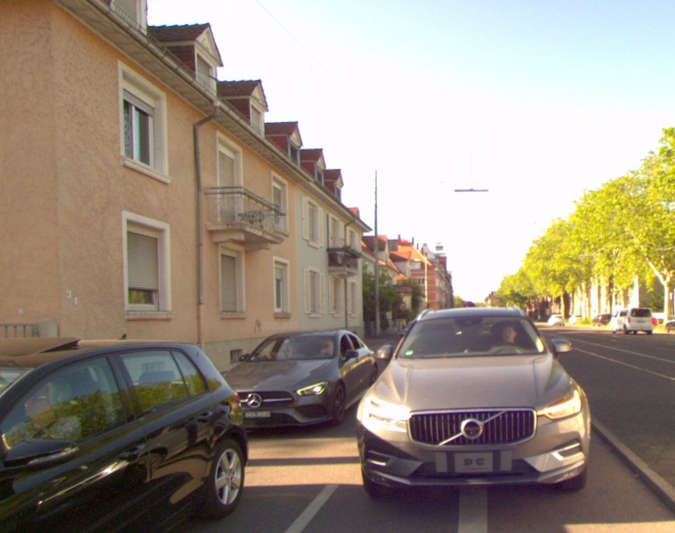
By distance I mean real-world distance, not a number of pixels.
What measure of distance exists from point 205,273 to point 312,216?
11.0 m

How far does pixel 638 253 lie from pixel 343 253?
30.4 m

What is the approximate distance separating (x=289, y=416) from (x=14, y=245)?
21.1 feet

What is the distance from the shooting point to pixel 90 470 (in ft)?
10.7

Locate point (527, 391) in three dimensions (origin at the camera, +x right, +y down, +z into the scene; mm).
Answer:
(1575, 1024, 4079)

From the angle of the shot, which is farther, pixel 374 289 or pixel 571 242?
pixel 571 242

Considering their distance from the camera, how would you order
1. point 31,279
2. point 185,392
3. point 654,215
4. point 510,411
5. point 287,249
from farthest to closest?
point 654,215 > point 287,249 > point 31,279 > point 185,392 > point 510,411

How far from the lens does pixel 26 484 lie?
2677 mm

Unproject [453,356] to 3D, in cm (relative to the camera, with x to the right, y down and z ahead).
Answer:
(158, 120, 688)

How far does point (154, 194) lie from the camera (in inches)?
544

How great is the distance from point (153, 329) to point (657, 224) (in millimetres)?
35593

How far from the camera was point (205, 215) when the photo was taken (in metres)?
16.0

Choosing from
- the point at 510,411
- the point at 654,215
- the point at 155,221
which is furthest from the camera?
the point at 654,215

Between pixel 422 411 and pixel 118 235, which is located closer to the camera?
pixel 422 411

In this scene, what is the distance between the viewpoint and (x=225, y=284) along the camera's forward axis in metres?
17.4

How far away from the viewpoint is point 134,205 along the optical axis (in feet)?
42.9

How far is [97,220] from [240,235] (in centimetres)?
462

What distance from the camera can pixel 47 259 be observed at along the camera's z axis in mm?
10808

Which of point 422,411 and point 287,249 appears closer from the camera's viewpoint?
point 422,411

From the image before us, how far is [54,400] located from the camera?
3407 mm

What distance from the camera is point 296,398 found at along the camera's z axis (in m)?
7.26

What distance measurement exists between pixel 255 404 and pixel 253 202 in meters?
9.76

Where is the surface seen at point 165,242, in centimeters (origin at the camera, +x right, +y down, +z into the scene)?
(-380, -50, 1408)
